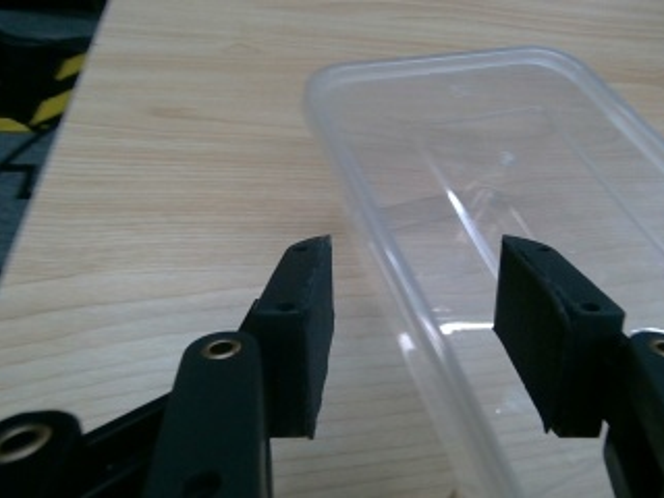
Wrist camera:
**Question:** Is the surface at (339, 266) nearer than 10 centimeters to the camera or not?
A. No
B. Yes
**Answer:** A

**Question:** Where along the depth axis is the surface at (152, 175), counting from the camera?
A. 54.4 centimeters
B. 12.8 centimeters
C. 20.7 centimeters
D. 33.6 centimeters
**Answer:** C

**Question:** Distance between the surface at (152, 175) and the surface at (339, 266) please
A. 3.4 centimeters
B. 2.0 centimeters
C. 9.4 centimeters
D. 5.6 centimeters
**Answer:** C

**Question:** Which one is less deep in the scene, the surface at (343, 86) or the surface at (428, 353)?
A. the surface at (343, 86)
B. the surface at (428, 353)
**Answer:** B

